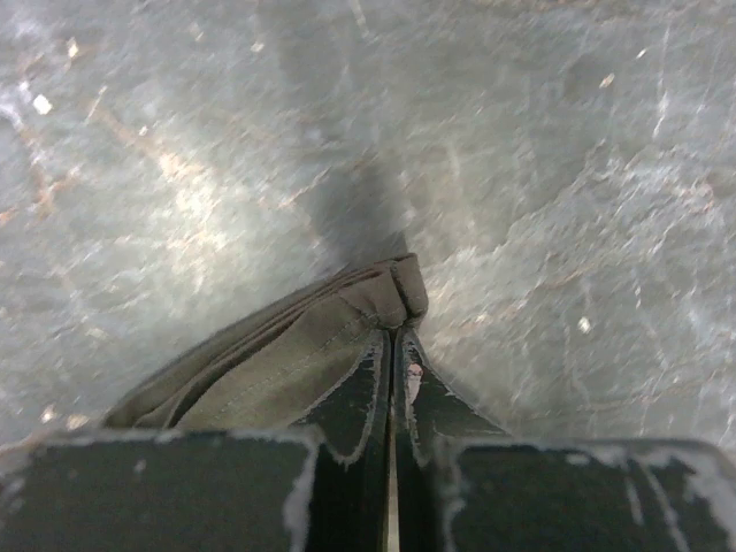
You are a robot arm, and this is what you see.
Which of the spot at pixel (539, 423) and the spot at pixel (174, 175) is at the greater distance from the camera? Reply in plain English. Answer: The spot at pixel (539, 423), by depth.
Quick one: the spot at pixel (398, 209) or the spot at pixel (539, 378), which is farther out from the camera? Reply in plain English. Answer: The spot at pixel (539, 378) lies farther out.
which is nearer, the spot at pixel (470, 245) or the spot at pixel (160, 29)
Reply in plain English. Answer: The spot at pixel (160, 29), it seems.
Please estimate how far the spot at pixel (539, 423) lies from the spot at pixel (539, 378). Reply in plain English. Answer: Approximately 1.8 cm.
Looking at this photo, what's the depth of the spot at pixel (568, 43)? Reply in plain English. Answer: Looks like 13.0 cm.
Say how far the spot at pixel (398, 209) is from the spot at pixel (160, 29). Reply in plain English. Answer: The distance is about 7.4 cm.
